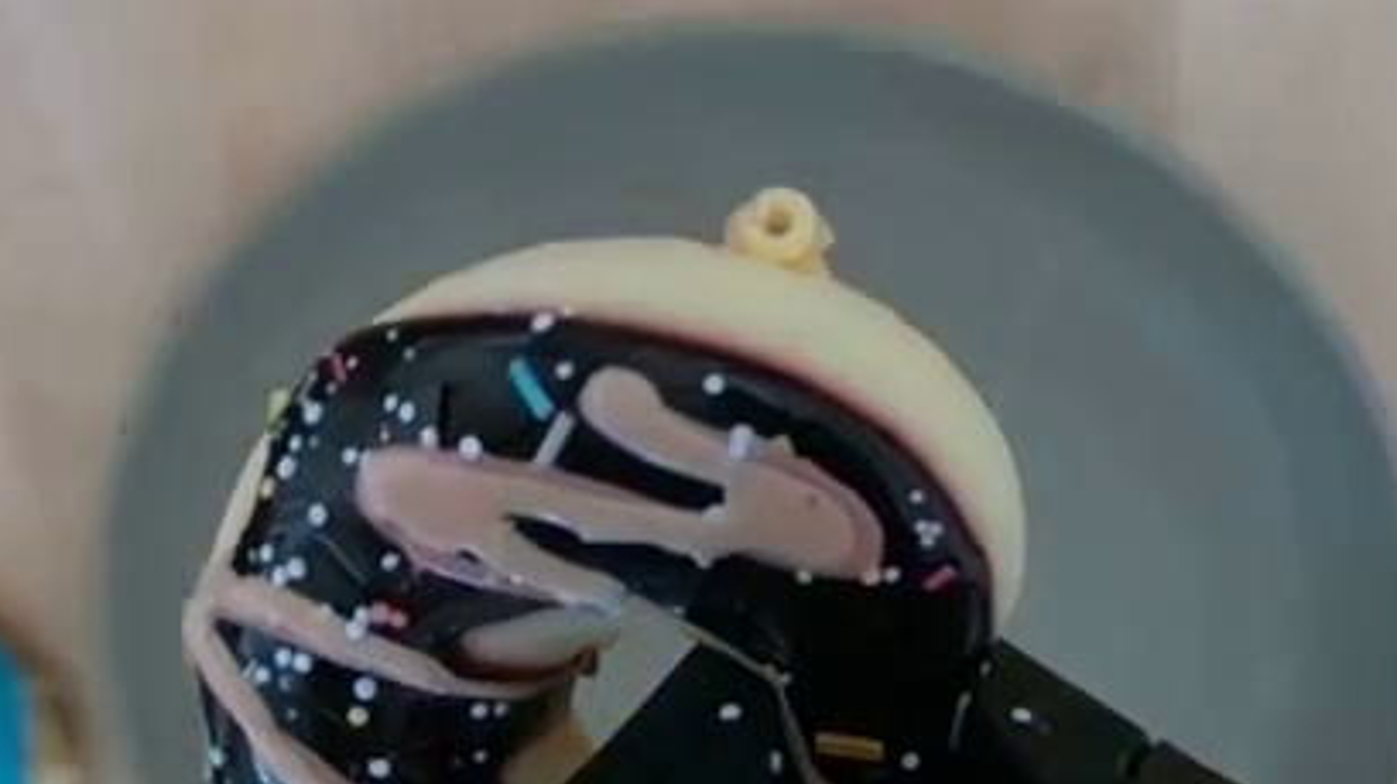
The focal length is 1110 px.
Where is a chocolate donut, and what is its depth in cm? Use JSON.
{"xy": [587, 446], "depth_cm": 7.7}
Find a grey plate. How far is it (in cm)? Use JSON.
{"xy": [1220, 607], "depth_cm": 16.4}
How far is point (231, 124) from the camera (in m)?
0.161
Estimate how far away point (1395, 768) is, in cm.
16.9
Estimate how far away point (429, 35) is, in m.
0.155
